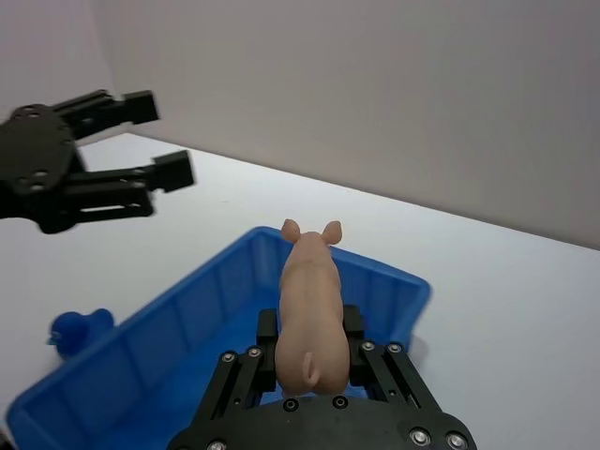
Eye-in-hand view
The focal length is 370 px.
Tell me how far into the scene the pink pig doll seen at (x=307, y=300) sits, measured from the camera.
The camera is 15.5 centimetres from the pink pig doll seen at (x=307, y=300).

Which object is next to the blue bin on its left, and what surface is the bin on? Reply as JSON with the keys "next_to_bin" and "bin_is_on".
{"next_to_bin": "blue toy duck", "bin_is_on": "white table"}

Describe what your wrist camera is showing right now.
A black gripper holds a pink toy pig over a blue plastic bin on a white table, with a small blue rubber duck beside the bin and another black gripper at the upper left.

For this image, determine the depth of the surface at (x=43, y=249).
Estimated at 47.8 centimetres.

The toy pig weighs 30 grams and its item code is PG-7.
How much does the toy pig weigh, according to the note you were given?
30 grams

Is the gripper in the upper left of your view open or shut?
It is open, with a gap between its two fingers.

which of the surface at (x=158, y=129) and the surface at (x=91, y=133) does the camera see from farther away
the surface at (x=158, y=129)

